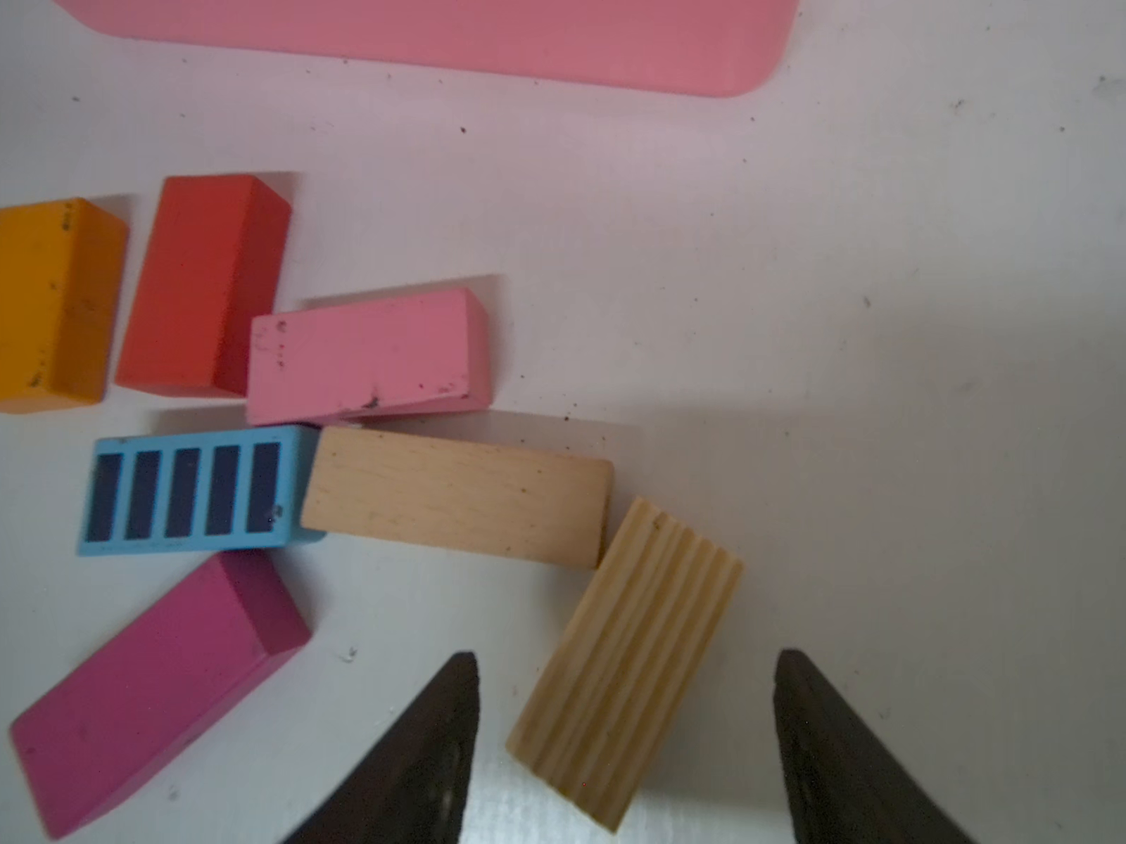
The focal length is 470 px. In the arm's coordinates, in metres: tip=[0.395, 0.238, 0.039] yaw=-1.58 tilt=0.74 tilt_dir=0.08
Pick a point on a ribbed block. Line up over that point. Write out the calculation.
Ribbed block: at (655, 584)
Spot straight below the gripper: (625, 670)
Offset right in the image ≈ 0.008 m
Offset up in the image ≈ 0.017 m
Image right, in the arm's axes = (cos(yaw), sin(yaw)) = (cos(-1.58), sin(-1.58)) = (-0.009, -1.000)
Image up, in the arm's axes = (-sin(yaw), cos(yaw)) = (1.000, -0.009)
Move = offset right × image right + offset up × image up = 0.008 × (-0.009, -1.000) + 0.017 × (1.000, -0.009) = (0.017, -0.008) m
Goal = tip + move = (0.395, 0.238) + (0.017, -0.008) = (0.412, 0.230) m
Distance to move = √(0.017² + (-0.008)²) = 0.019 m
Lined up before the move (within 0.02 m)? 0.019 < 0.02, so yes
